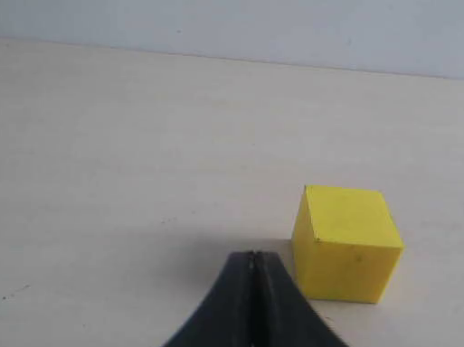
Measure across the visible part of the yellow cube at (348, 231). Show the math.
Real size: about 8.2 cm
Opposite edges: (342, 300), (353, 189)
Apparent size = sqrt((353 - 342)^2 + (300 - 189)^2) = 112 px
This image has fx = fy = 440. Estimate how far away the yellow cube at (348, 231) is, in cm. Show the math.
Depth = focal length * real size / apparent size = 440 * 8.2 / 112 = 32.2 cm
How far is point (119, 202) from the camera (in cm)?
39.4
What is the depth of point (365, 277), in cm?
31.2
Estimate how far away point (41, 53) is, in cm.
62.5
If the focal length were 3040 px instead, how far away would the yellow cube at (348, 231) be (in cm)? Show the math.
Depth = focal length * real size / apparent size = 3040 * 8.2 / 112 = 222.6 cm
